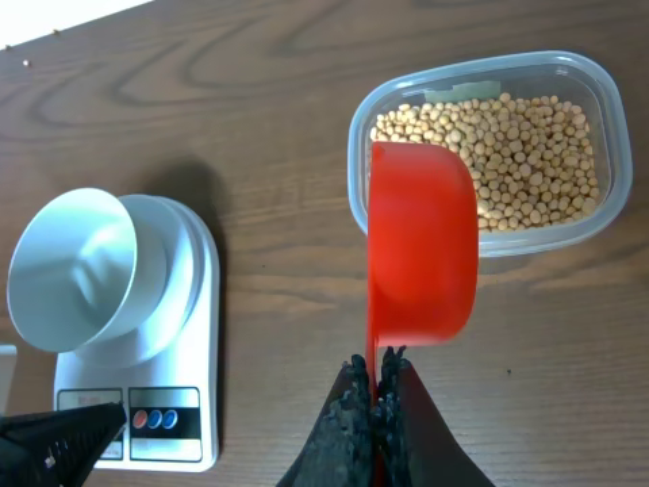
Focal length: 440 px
Comparing the red scoop seen at <422, 244> and the spot at pixel <146, 30>, the more distant object is the spot at pixel <146, 30>.
Comparing how far the spot at pixel <436, 232> and the spot at pixel <306, 22> are from the camera, the farther is the spot at pixel <306, 22>.
In this photo, of the spot at pixel <184, 115> and the spot at pixel <87, 401>, the one closer to the camera is the spot at pixel <87, 401>.
The estimated depth of the spot at pixel <356, 196> from the camera is 27.4 cm.
The distance between the lens and the spot at pixel <409, 111> is 28.9 cm.
Between the spot at pixel <409, 111> and the red scoop seen at <422, 244>, the distance is 22.0 cm.
